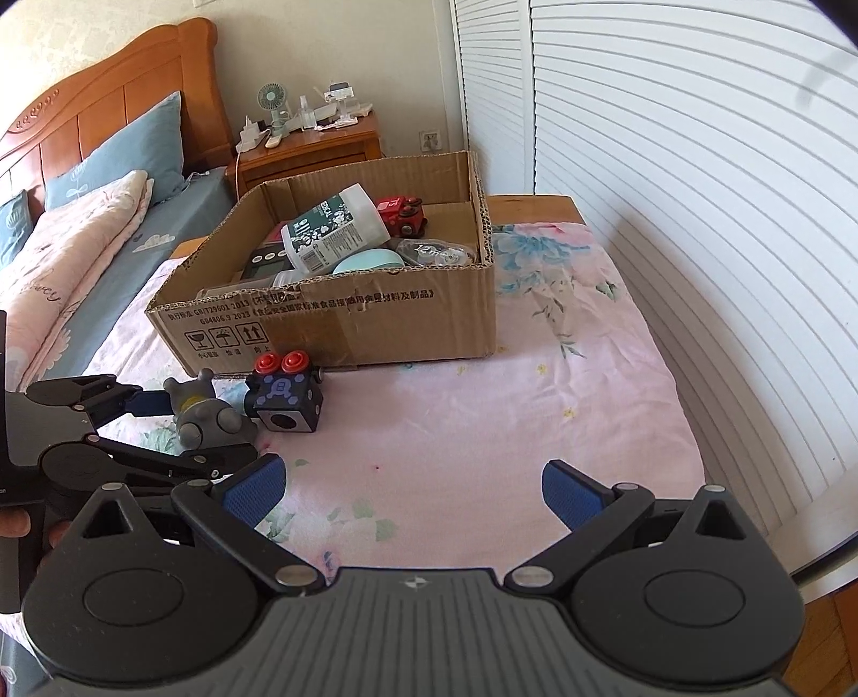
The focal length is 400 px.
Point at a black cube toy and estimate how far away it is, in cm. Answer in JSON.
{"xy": [284, 395], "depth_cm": 24.1}
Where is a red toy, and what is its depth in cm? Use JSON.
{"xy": [403, 219], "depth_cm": 35.5}
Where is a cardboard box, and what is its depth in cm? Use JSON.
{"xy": [391, 316], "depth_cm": 24.4}
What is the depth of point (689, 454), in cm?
19.6
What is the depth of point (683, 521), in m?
0.064
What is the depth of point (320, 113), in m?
1.139
